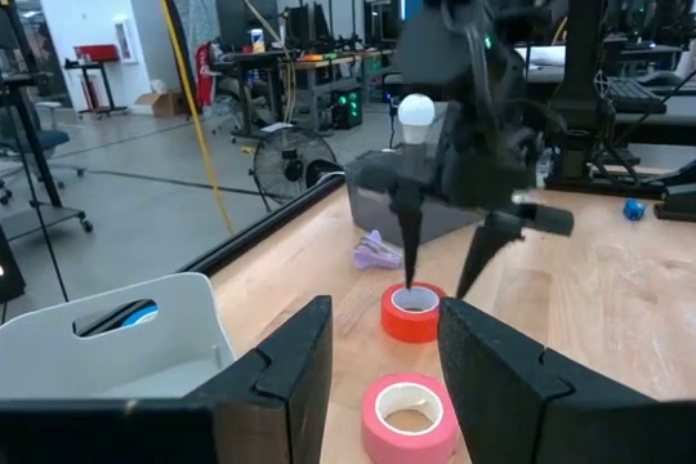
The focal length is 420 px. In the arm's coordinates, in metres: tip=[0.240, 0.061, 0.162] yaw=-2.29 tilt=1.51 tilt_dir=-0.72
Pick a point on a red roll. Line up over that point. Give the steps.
Red roll: at (411, 313)
Where the gripper would land: below the picture
Gap right in the picture: about 0.041 m
Gap up in the picture: about 0.206 m
Picture right, in the arm's axes = (cos(yaw), sin(yaw)) = (cos(-2.29), sin(-2.29)) = (-0.659, -0.752)
Picture up, in the arm's axes = (-sin(yaw), cos(yaw)) = (0.752, -0.659)
Move = gap right * picture right + gap up * picture up = 0.041 * (-0.659, -0.752) + 0.206 * (0.752, -0.659) = (0.128, -0.167) m
Target = tip + move = (0.240, 0.061) + (0.128, -0.167) = (0.368, -0.106) m
Distance to move = sqrt(0.128^2 + (-0.167)^2) = 0.210 m
Already lined up (within 0.02 m)? 0.210 >= 0.02, so no
